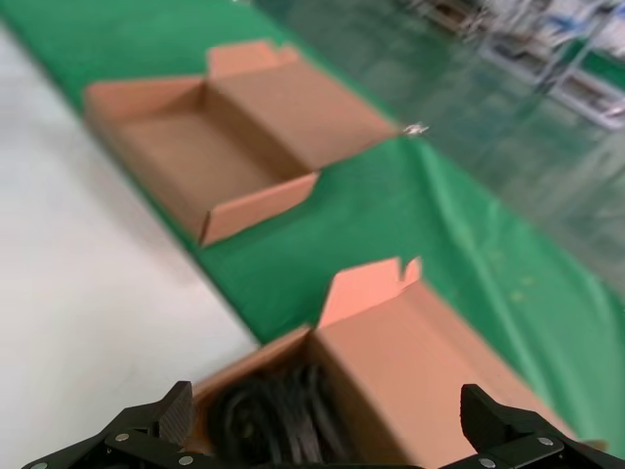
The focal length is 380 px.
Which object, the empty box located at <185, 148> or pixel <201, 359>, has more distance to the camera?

The empty box located at <185, 148>

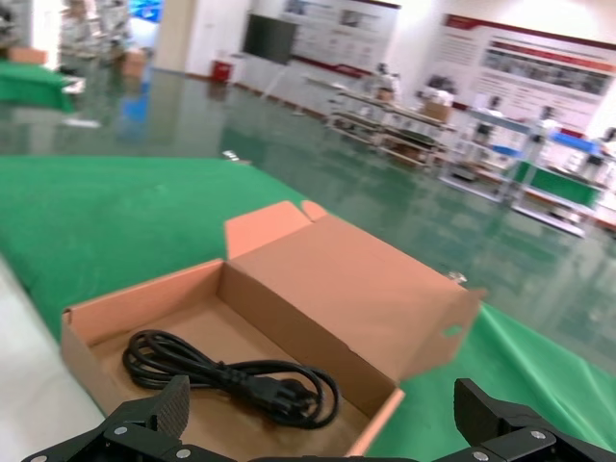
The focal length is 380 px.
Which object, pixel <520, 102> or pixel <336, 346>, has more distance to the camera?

Pixel <520, 102>

